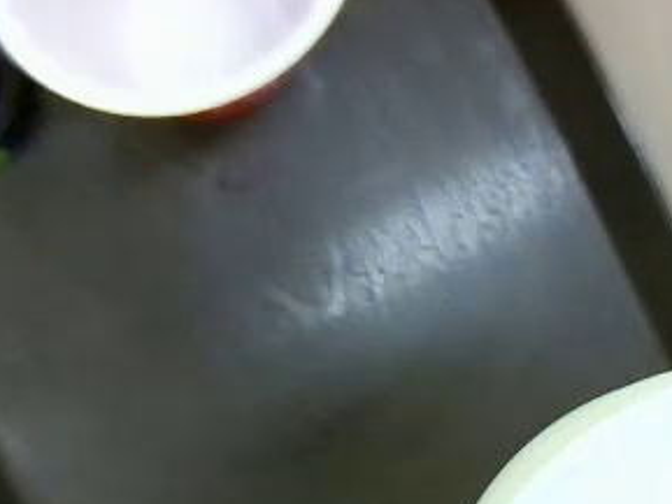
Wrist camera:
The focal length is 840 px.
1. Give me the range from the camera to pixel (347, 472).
Around 30.2 cm.
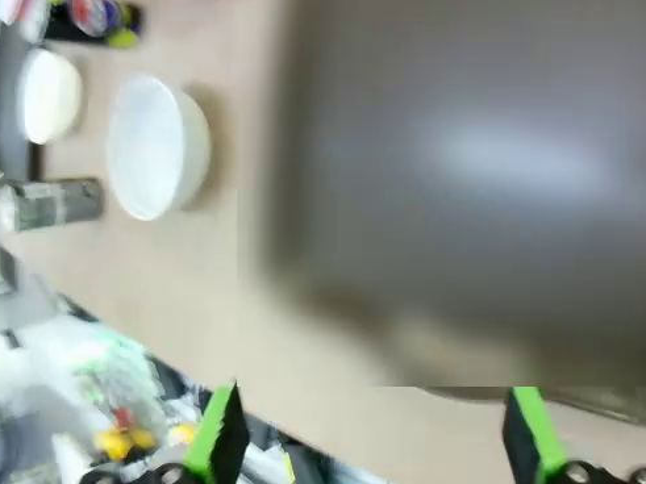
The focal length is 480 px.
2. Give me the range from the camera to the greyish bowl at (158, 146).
Around 42.7 cm.
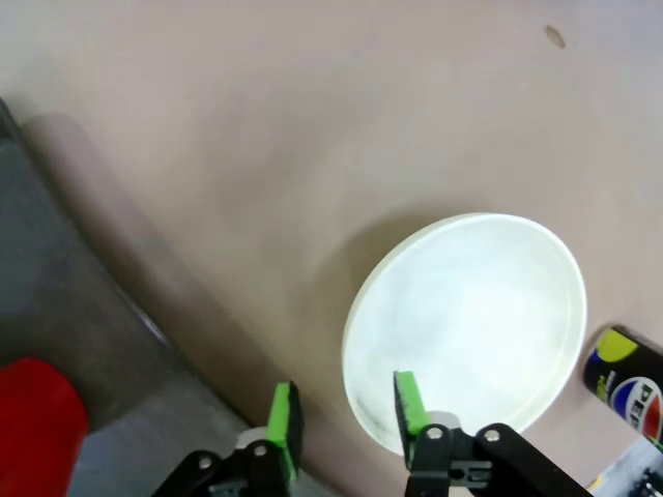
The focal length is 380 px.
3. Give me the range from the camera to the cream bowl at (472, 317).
Around 16.1 cm.
